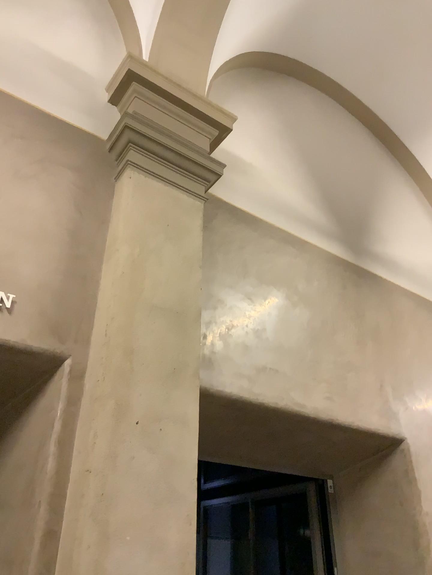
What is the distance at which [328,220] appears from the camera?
14.0 ft

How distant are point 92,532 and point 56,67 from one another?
2.72 meters

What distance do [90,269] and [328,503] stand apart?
2563mm

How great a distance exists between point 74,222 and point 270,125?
247 cm

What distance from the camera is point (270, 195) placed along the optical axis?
12.8 ft

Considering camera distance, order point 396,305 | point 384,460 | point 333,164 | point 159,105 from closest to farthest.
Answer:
point 159,105, point 384,460, point 396,305, point 333,164

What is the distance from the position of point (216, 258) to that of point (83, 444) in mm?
1541

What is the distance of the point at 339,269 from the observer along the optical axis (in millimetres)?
4027

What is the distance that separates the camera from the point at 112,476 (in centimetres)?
196

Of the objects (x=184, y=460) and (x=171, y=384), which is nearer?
(x=184, y=460)

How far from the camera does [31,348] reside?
86.3 inches

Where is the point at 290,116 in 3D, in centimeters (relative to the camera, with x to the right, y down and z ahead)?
(75, -164, 476)

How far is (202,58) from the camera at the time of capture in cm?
367

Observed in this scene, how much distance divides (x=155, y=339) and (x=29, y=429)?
71 centimetres

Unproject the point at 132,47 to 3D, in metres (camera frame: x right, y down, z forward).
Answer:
(-0.62, -1.77, 3.62)

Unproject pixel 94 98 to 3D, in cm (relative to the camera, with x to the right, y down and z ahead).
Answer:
(-80, -121, 318)

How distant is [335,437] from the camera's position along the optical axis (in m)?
3.30

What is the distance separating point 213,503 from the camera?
4.45 m

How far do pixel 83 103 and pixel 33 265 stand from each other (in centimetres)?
129

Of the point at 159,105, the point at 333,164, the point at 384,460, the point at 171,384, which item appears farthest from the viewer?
the point at 333,164

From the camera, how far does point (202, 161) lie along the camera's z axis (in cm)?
317

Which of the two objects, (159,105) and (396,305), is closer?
(159,105)

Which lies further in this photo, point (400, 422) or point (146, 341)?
point (400, 422)
